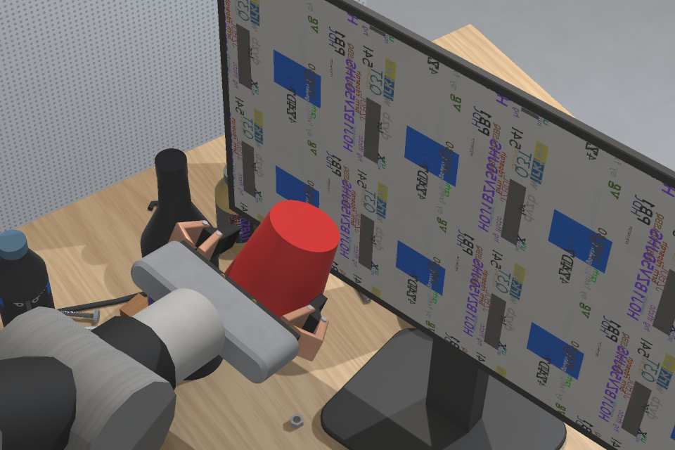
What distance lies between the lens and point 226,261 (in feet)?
5.351

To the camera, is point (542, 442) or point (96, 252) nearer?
point (542, 442)

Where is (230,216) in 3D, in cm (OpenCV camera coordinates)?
(-12.1, -1.0, 159.6)

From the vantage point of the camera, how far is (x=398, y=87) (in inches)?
46.79

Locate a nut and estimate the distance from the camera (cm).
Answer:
[297,424], 147.7 cm

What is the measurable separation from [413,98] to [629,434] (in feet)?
1.195

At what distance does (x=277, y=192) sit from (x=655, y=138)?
4.728 ft

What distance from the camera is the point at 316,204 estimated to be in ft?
4.523

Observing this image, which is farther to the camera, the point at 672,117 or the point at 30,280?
the point at 672,117

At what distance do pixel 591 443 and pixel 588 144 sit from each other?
497mm

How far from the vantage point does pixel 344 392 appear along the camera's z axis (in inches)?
59.10

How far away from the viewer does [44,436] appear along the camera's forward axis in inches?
35.98

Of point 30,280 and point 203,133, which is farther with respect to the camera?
point 203,133

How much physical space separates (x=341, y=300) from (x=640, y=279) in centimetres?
52.2

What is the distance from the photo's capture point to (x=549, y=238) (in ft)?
3.861

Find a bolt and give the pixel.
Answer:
(84, 315)

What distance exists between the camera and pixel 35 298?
1469 millimetres

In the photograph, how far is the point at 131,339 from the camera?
3.320ft

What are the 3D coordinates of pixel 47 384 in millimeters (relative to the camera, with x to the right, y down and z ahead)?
(-190, 104, 927)
